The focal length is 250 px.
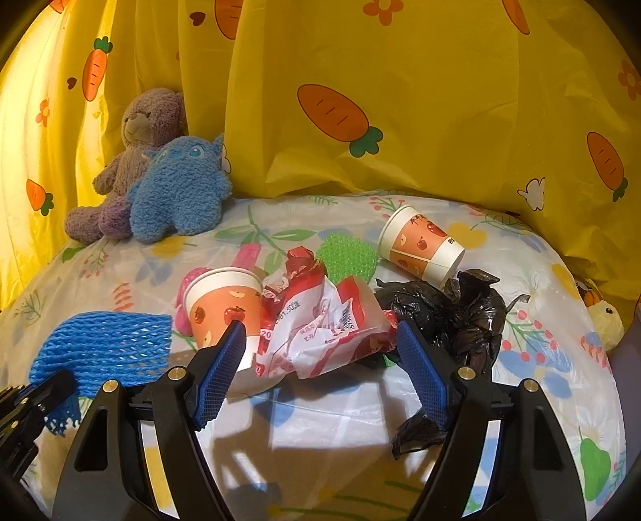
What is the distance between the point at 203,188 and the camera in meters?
0.35

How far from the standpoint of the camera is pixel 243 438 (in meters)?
0.14

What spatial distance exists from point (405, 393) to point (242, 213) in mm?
343

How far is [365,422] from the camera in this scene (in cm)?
14.5

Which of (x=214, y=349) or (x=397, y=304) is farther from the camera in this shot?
(x=397, y=304)

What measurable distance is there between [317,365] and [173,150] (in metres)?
0.42

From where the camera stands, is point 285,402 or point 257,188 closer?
point 285,402

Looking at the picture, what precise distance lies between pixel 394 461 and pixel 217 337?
0.14 m

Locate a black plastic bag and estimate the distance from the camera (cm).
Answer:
(453, 316), 15.0 cm

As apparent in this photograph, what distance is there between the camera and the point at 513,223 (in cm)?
31.6

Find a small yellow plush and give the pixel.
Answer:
(603, 316)

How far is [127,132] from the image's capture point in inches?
14.20

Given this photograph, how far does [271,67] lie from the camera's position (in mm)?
262

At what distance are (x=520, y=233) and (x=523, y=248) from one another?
0.04 metres

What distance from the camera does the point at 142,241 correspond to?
342mm

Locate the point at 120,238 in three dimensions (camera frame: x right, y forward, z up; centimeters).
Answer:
(-36.7, 34.9, 4.4)

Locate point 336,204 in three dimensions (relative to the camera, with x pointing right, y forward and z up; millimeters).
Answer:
(28, 383, 90)

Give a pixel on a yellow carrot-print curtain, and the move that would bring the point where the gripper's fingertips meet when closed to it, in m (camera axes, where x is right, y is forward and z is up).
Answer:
(401, 80), offset (0.122, 0.150, 0.307)

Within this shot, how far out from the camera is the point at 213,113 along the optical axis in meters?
0.37

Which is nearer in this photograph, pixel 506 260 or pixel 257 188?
pixel 506 260
